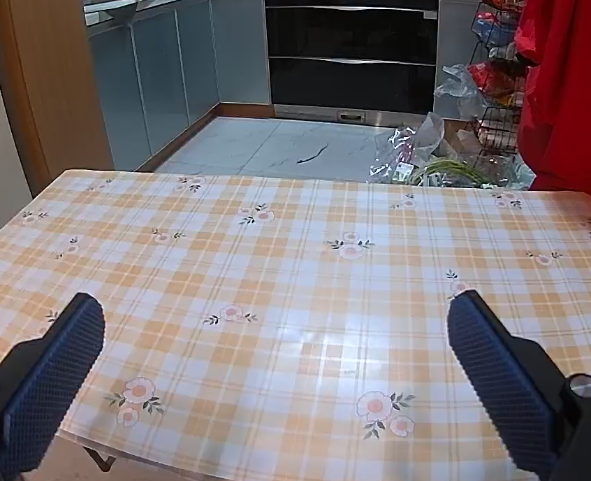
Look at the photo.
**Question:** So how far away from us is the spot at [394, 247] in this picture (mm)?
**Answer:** roughly 667 millimetres

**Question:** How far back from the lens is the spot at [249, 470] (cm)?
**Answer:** roughly 39.0 centimetres

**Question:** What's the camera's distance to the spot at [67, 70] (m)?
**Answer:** roughly 1.130 metres

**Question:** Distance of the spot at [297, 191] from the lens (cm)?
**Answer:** roughly 81.4 centimetres

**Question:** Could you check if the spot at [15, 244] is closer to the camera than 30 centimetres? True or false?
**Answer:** false

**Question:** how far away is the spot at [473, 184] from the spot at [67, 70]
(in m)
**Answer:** roughly 1.435 metres

